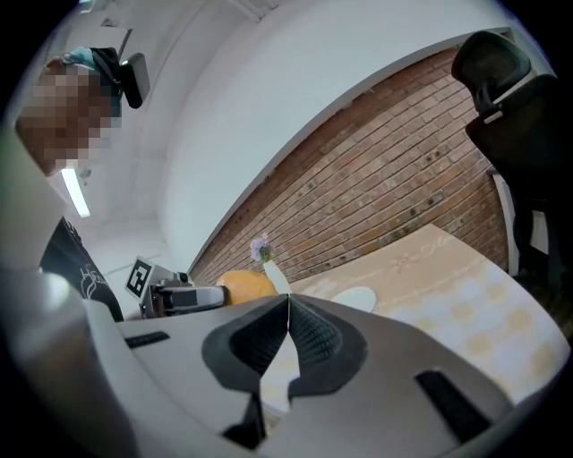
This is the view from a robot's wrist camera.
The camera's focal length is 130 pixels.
The surface at (181, 267) or the white plate seen at (349, 298), which one's closer?
Answer:
The white plate seen at (349, 298)
What distance separates the surface at (269, 109) from the camera?
Answer:
64.9 cm
Is it more than 20 cm from the camera to the surface at (382, 297)? (yes/no)
Answer:
Yes
Can you tell how far the surface at (226, 183) is from the camera?
Answer:
96.0 cm
What's the range from the camera to the surface at (183, 216)?
Answer:
156.8 cm
At what distance from the camera does the surface at (338, 284) appear?
Answer:
49.5 cm
Report the depth value at the surface at (369, 275).
Answer:
41.5 cm
If you measured straight from the white plate seen at (349, 298) to the surface at (269, 109) with a ruler, what would you get?
Answer:
100.8 cm
